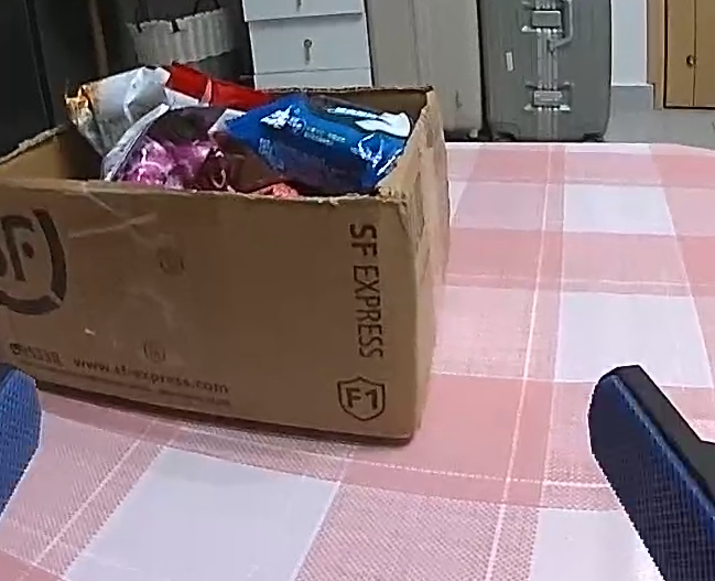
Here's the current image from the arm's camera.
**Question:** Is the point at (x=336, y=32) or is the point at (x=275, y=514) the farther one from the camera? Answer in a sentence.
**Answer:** That would be the point at (x=336, y=32).

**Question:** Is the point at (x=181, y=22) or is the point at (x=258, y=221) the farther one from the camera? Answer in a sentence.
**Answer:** That would be the point at (x=181, y=22).

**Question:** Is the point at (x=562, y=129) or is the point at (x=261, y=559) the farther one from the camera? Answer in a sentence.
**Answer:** That would be the point at (x=562, y=129).

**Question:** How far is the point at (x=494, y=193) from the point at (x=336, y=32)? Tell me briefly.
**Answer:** Around 1.828 m.

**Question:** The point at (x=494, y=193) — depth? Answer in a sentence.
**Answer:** I'd estimate 0.531 m.

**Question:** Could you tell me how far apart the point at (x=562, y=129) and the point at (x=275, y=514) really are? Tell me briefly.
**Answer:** Approximately 2.145 m.

